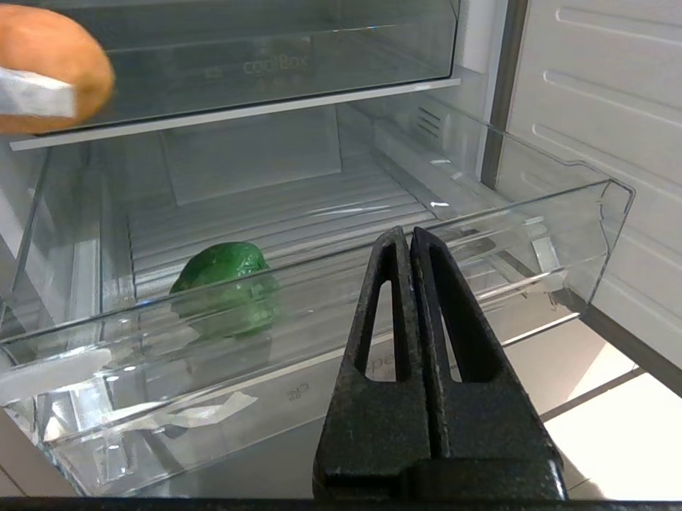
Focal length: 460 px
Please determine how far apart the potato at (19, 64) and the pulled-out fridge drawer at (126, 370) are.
around 149 mm
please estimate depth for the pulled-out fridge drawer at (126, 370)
around 245 mm
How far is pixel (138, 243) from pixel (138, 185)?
around 86 mm
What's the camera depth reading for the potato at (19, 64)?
around 194 mm
